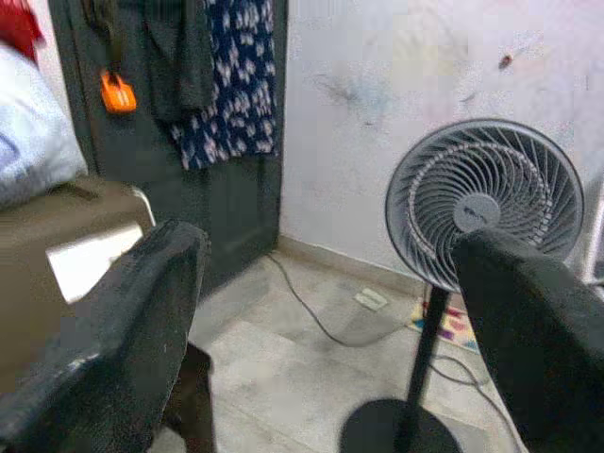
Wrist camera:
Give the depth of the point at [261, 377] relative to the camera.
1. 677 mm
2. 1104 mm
2. 1104 mm
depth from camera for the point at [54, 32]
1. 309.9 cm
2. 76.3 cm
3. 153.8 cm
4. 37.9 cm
2. 76.3 cm
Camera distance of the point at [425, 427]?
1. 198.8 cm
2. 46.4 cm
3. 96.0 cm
3. 96.0 cm
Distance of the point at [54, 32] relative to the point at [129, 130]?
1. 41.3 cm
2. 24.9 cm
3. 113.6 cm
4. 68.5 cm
2. 24.9 cm
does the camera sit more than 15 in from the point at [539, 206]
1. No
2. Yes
2. Yes
